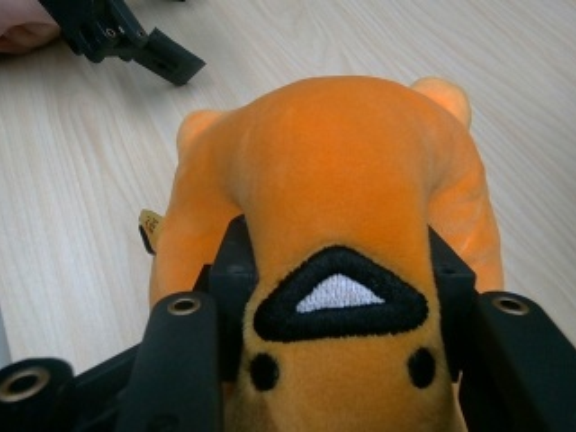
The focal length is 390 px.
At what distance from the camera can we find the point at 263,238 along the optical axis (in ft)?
0.238

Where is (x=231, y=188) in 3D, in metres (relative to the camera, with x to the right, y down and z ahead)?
(-0.013, -0.006, 0.089)

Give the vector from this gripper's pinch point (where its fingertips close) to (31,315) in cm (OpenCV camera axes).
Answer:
(-13.8, 4.3, 8.3)

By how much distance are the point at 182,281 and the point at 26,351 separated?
0.141m

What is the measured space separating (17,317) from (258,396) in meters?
0.184

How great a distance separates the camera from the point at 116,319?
0.197 m

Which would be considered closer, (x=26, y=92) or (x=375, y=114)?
(x=375, y=114)

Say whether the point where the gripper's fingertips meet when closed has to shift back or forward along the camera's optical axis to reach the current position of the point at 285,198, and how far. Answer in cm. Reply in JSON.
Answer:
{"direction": "back", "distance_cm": 4.0}

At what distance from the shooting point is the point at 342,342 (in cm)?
6.4

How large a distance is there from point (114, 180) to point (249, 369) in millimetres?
199

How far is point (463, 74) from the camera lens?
0.987 feet

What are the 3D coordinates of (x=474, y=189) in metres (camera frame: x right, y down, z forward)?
(0.051, -0.007, 0.107)

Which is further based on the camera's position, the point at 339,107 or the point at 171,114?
the point at 171,114

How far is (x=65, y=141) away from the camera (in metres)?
0.245

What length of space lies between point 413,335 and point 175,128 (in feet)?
0.744

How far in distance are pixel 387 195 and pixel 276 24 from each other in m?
0.285

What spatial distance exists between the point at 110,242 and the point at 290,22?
22.1cm

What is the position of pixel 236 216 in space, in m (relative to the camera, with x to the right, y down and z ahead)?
(-0.012, 0.000, 0.093)

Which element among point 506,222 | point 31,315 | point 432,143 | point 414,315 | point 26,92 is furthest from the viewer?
point 26,92

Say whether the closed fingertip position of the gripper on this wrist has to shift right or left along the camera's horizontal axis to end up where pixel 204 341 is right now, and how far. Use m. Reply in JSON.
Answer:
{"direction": "left", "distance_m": 0.023}

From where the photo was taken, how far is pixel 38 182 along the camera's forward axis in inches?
9.07

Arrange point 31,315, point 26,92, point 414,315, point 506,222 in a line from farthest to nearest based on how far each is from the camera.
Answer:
point 26,92 > point 506,222 > point 31,315 > point 414,315

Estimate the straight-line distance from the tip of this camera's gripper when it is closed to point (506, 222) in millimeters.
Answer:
179

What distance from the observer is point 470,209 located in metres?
0.106

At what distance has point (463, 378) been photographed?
0.075 m

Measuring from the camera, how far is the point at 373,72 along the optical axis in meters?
0.293

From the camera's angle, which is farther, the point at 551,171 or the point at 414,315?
the point at 551,171
